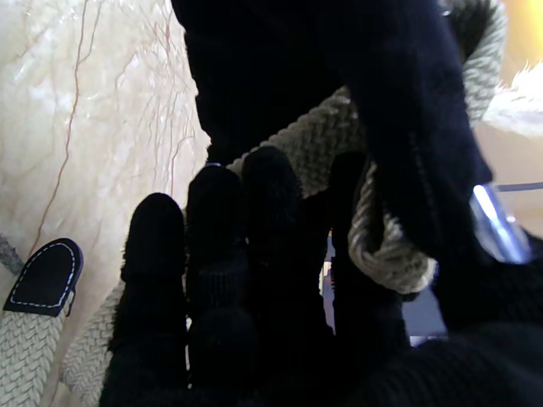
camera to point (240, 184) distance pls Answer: approx. 105 millimetres
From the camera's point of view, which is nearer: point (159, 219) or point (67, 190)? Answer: point (159, 219)
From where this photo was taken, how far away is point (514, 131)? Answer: approx. 465 millimetres
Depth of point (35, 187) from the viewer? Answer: approx. 184 millimetres
